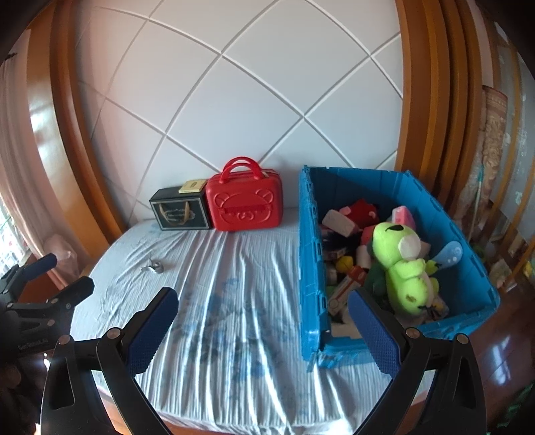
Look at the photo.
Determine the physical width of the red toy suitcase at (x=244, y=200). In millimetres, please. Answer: ~291 mm
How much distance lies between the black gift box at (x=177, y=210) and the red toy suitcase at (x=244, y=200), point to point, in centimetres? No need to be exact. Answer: ~32 cm
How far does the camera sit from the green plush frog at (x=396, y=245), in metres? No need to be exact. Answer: ~0.34 m
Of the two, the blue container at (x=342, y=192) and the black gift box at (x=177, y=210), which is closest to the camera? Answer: the blue container
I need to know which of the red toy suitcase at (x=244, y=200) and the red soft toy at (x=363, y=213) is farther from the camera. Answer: the red toy suitcase
